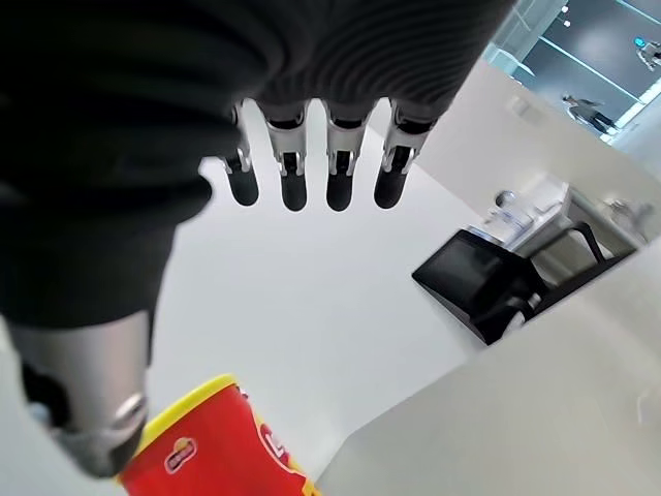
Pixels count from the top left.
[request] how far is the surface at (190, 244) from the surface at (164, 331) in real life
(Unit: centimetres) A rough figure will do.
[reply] My estimate is 23 cm.
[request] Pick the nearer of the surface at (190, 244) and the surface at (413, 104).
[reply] The surface at (413, 104) is the nearer one.
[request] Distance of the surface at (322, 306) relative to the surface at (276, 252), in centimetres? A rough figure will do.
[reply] Just about 19 cm.
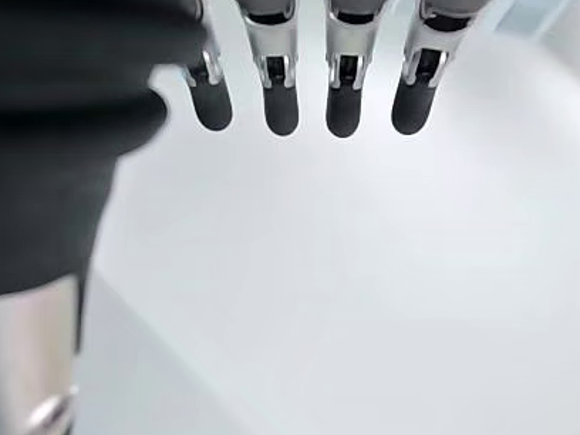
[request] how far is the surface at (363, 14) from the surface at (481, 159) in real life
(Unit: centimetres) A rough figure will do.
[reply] My estimate is 112 cm.
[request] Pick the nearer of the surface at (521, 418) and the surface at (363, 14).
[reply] The surface at (363, 14) is the nearer one.
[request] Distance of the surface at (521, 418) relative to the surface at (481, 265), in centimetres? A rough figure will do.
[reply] Just about 29 cm.
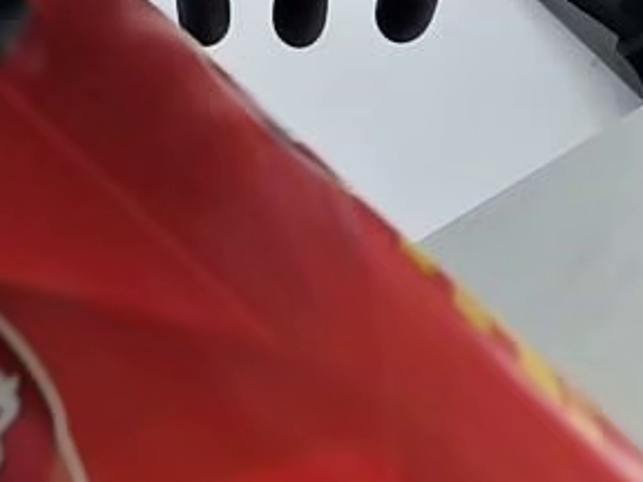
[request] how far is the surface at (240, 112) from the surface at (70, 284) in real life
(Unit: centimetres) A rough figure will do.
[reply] My estimate is 3 cm.
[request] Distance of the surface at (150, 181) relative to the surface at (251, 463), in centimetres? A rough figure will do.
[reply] Just about 3 cm.
